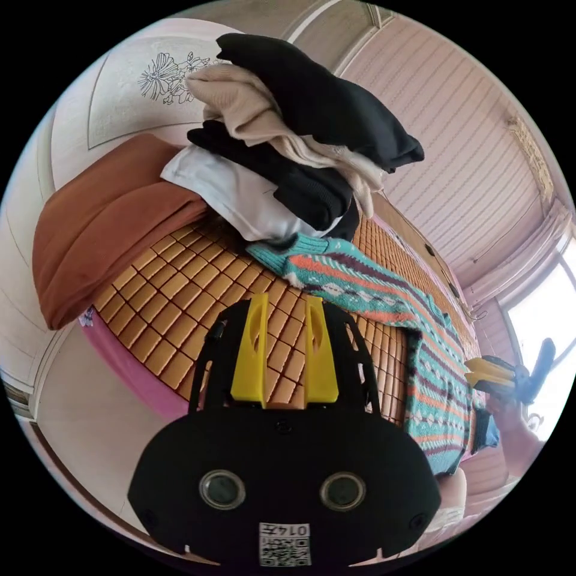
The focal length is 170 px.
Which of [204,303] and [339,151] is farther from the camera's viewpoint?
[204,303]

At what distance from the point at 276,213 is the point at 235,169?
8.2 centimetres

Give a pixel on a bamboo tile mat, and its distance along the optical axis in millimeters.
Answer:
(179, 282), 212 millimeters

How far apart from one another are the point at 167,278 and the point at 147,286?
0.102 ft

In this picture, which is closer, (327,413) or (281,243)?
(327,413)

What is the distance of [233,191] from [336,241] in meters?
0.175

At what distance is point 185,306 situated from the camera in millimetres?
201

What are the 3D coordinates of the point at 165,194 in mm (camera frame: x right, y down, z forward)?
(-151, -120, 148)

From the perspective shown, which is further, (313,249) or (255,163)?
(313,249)

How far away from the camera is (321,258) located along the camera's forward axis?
342 millimetres

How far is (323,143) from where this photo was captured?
142mm

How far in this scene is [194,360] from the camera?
177 mm

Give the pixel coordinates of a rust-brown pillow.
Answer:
(101, 216)

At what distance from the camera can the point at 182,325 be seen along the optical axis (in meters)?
0.187

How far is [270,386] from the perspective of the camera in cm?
19.6

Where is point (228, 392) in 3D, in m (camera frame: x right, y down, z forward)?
(-0.026, 0.042, 0.062)

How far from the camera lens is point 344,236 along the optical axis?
1.031 feet

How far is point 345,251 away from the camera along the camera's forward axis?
0.323 m

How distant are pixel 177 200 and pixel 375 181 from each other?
0.244 m
